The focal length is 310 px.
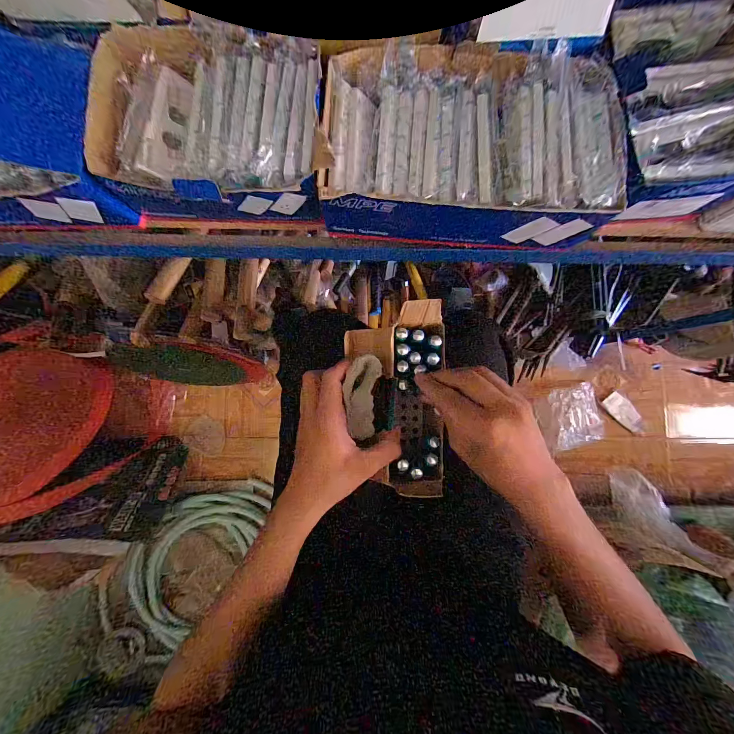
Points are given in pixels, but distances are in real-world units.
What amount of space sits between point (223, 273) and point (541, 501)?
0.751 meters

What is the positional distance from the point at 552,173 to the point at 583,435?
0.972 meters

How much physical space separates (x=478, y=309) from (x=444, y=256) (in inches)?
7.40

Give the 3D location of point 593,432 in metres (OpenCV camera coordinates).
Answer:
(0.756, 0.220, 1.045)

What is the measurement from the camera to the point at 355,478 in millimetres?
303

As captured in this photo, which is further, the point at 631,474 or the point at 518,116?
the point at 631,474

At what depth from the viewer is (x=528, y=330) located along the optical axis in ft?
2.890

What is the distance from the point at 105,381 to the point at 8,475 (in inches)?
11.70

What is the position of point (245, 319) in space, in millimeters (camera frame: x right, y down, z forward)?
(-294, -115, 754)

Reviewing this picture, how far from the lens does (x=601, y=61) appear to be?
307 millimetres

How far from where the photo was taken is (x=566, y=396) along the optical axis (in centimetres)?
102.1

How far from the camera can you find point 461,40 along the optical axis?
12.45 inches

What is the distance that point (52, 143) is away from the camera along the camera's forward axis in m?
0.303

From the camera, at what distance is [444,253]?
32.32 inches

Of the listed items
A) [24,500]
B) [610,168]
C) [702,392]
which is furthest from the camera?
[702,392]

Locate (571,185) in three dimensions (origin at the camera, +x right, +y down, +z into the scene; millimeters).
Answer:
(197, -175, 301)

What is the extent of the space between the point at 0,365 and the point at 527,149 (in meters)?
1.070

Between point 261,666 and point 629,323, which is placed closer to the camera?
point 261,666

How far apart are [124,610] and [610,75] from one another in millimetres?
1475

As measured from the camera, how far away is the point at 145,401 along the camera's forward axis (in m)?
1.026

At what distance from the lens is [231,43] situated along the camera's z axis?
31.0 cm

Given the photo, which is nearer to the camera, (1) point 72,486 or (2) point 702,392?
(1) point 72,486

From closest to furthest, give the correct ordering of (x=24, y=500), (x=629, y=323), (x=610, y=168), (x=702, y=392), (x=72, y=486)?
(x=610, y=168)
(x=24, y=500)
(x=72, y=486)
(x=629, y=323)
(x=702, y=392)
